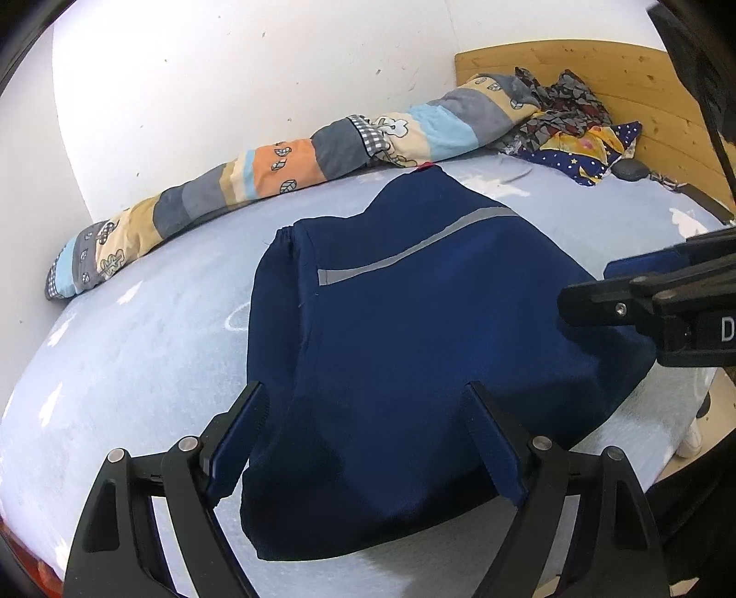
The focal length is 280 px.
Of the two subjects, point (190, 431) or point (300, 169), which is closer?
point (190, 431)

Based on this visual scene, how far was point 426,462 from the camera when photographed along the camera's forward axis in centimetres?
10.7

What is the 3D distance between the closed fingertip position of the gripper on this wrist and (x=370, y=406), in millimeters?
14

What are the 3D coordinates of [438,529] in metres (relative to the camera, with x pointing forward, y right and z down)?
(0.112, 0.039, 0.119)

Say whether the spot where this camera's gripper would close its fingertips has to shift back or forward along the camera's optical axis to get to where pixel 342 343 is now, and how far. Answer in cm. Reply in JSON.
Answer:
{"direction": "forward", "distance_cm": 3.0}

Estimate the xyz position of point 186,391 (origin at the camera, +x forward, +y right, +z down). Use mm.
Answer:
(217, -168, 80)

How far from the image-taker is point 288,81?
0.893 meters

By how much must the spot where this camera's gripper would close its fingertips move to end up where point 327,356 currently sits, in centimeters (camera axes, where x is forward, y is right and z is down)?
(2.4, -2.1, -0.7)

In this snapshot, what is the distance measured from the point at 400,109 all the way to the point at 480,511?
1.419 meters

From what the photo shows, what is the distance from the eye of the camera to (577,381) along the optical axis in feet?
0.390

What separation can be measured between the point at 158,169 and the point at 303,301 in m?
1.314

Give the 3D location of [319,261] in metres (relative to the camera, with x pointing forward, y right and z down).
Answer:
(0.237, -0.040, -0.037)

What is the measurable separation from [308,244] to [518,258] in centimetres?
18.5

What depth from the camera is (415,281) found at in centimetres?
19.6

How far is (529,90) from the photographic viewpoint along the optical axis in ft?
1.658

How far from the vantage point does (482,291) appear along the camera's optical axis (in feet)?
0.578

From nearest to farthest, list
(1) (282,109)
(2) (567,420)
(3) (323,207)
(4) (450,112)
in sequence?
(2) (567,420)
(3) (323,207)
(4) (450,112)
(1) (282,109)

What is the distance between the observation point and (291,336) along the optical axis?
17.6cm

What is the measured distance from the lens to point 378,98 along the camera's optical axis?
1036 millimetres

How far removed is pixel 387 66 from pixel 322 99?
346 mm

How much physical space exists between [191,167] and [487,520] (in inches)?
55.89

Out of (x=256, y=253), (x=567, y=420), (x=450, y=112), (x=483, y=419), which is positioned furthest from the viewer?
(x=450, y=112)

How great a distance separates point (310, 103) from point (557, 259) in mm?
1223

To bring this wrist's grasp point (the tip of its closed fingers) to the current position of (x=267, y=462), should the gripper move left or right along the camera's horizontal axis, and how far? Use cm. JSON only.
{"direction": "left", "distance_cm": 4.5}

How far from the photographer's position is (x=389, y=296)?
188 millimetres

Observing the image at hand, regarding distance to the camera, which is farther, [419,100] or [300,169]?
[419,100]

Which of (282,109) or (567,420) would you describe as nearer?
(567,420)
